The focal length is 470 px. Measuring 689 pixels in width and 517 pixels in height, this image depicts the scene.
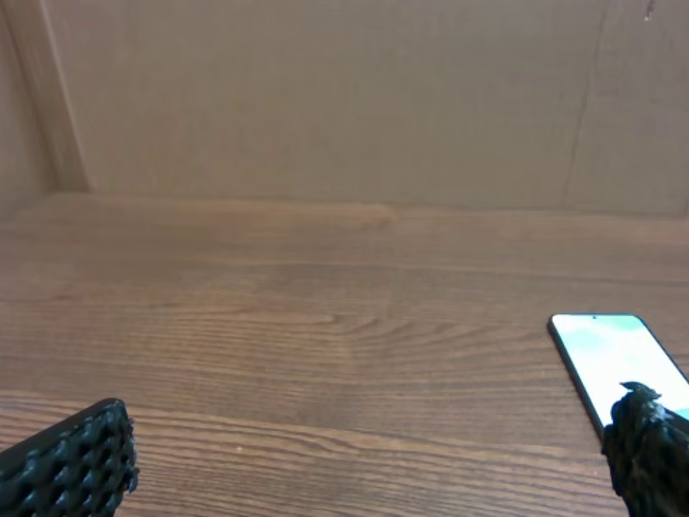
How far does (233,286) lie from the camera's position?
1.508 ft

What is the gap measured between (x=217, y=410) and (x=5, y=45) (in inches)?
23.49

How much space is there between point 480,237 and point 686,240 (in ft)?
0.748

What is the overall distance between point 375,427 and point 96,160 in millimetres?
586

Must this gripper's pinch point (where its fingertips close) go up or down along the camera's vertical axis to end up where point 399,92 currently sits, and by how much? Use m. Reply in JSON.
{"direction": "up", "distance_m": 0.234}

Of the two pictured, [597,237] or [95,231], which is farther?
[95,231]

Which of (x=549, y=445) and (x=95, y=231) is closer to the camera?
(x=549, y=445)

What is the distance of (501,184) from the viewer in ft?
1.944

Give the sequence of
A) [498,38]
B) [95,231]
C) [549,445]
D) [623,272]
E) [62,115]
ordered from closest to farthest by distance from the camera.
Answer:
[549,445] → [623,272] → [498,38] → [95,231] → [62,115]

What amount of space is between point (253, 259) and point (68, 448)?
1.444 feet

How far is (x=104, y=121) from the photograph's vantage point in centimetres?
64.6

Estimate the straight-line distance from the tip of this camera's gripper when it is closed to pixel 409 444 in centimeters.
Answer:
21.7

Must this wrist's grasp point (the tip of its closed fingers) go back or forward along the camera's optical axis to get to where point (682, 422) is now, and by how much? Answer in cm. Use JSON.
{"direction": "back", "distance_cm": 1.7}

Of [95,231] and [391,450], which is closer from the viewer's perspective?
[391,450]

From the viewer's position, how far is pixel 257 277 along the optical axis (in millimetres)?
474

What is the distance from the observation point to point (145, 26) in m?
0.575

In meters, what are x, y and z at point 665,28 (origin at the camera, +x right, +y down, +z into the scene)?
(0.343, -0.246, 0.483)

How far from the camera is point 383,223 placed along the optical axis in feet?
1.870

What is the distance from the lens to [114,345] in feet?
1.279

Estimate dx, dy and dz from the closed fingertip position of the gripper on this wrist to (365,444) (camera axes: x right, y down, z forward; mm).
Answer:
(11, 83, 198)

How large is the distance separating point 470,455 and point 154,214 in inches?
19.94

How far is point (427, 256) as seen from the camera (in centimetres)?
49.8

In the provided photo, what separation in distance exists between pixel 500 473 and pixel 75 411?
0.287m

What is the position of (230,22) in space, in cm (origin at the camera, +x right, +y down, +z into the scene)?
(-13.5, -28.1, 55.6)

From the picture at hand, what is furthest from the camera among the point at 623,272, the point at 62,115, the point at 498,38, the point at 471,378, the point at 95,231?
the point at 62,115

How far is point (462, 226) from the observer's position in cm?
55.8

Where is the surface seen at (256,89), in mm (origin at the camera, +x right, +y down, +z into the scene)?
(-111, -212, 589)
